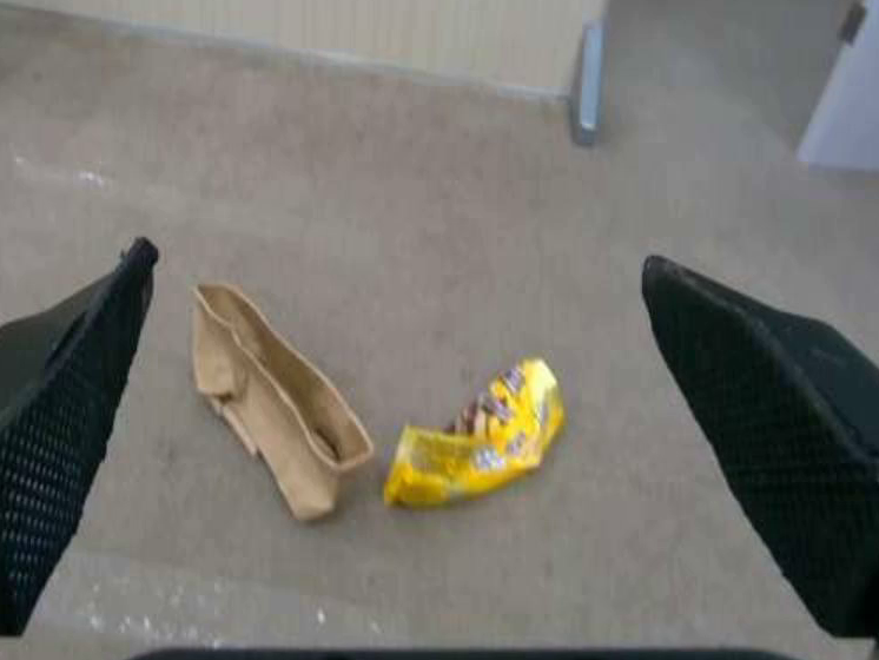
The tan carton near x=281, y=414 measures 9.3 cm across.
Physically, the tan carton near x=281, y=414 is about 20.3 cm in length.
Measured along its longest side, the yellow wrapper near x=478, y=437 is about 19.1 cm.
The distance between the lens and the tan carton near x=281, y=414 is 49.8 cm.
